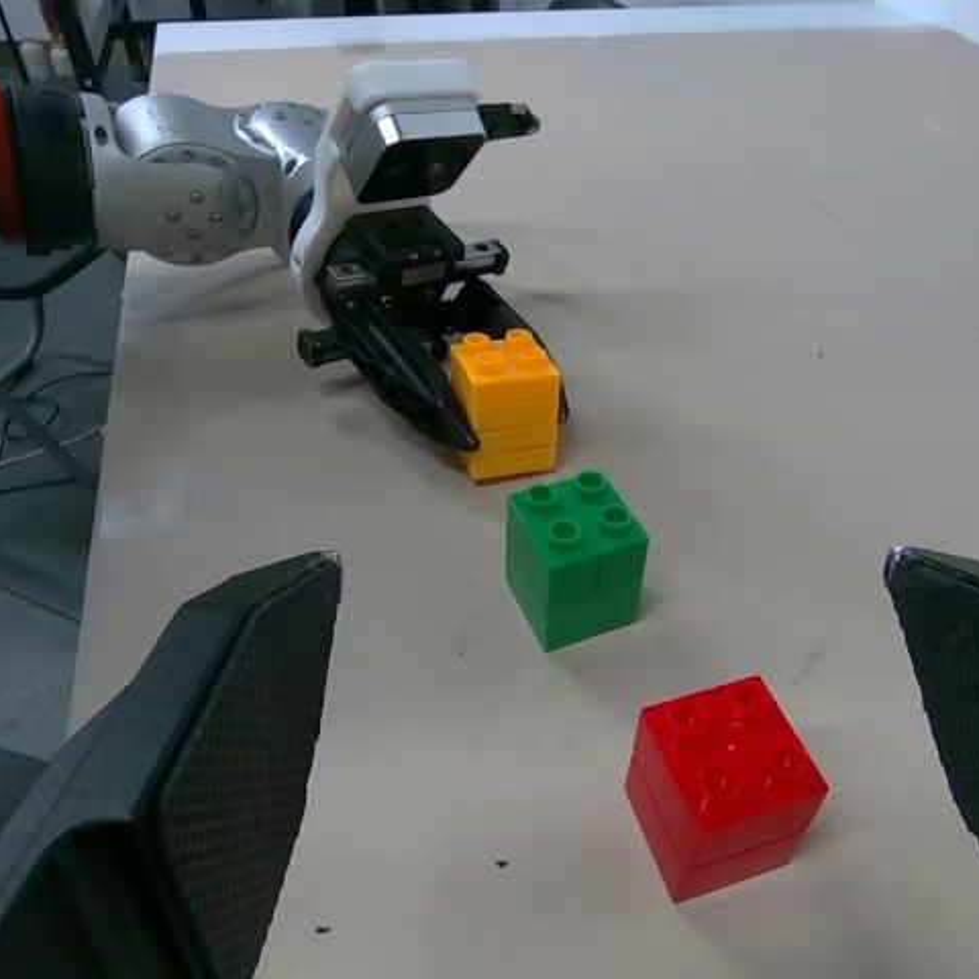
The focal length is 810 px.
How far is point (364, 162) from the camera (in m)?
0.265
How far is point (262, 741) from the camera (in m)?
0.073
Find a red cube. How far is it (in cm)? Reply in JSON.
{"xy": [727, 790], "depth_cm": 16.4}
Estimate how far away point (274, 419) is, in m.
0.299
